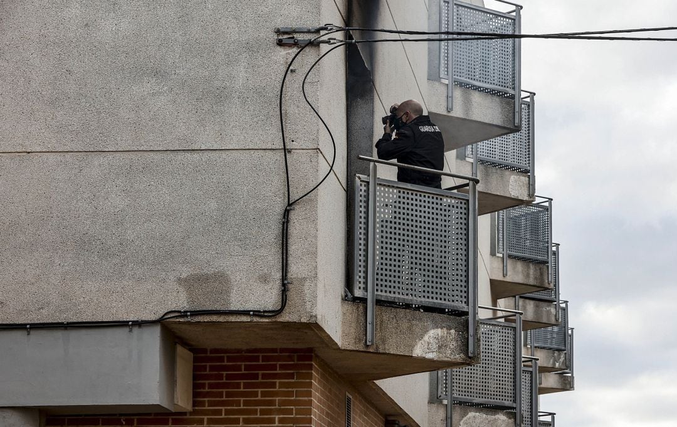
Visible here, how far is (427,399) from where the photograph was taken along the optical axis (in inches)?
653

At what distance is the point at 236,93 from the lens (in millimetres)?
9375

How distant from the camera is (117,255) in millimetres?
9141

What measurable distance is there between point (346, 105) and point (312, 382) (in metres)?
2.81

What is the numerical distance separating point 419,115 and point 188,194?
307cm

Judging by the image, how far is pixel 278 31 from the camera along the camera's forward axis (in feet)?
31.0

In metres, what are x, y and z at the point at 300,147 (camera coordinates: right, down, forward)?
(-0.32, -0.56, 9.18)

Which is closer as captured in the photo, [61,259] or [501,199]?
[61,259]

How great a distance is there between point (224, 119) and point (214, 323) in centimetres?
177

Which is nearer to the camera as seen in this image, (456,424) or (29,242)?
(29,242)

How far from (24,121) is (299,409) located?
3.53m

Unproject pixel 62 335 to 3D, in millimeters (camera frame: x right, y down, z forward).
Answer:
(-2326, 1024, 9062)

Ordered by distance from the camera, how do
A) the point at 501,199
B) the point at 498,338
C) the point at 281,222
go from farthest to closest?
1. the point at 501,199
2. the point at 498,338
3. the point at 281,222

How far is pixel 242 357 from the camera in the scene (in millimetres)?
9742

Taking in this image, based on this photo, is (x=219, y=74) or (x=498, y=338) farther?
(x=498, y=338)

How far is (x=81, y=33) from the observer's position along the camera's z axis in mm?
9664

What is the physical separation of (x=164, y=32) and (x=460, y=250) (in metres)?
3.51

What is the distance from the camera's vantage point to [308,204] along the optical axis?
902cm

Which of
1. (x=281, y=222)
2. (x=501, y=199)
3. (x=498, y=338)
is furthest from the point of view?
(x=501, y=199)

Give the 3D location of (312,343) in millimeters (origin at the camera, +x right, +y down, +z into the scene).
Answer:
(-230, 1151, 9492)

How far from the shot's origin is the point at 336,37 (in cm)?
995

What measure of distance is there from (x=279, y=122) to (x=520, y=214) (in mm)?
16466

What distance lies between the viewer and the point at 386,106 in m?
12.6
